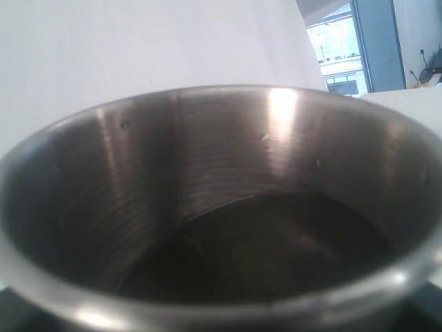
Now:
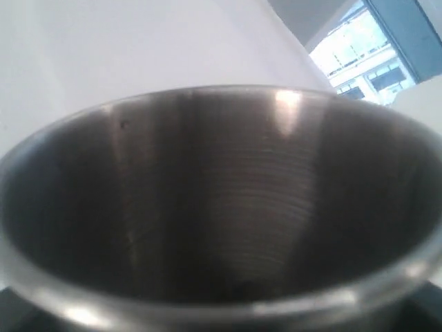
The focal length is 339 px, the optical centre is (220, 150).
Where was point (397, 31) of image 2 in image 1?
[365, 47]
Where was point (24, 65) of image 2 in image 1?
out of view
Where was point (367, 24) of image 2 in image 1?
[342, 31]
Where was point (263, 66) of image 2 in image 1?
[251, 28]
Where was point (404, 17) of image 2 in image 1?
[375, 36]
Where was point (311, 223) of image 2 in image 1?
[297, 160]
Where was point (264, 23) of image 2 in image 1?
out of view
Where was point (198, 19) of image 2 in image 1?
out of view
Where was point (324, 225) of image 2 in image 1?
[309, 164]
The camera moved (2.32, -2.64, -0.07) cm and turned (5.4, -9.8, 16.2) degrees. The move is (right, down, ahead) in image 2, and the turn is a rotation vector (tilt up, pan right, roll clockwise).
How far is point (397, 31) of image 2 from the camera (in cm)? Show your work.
Same point in image 1: (365, 47)
Lens distortion: small
With the camera's turn undone = (365, 47) rotated by (-5.4, 9.8, -16.2) degrees = (400, 27)
Parallax in y = 27 − 31 = -4 px, too small to triangulate
Depth by eye ≈ 226.3 cm
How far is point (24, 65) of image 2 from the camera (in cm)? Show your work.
Same point in image 1: out of view, so can't triangulate
Depth by eye ≈ 34.3 cm
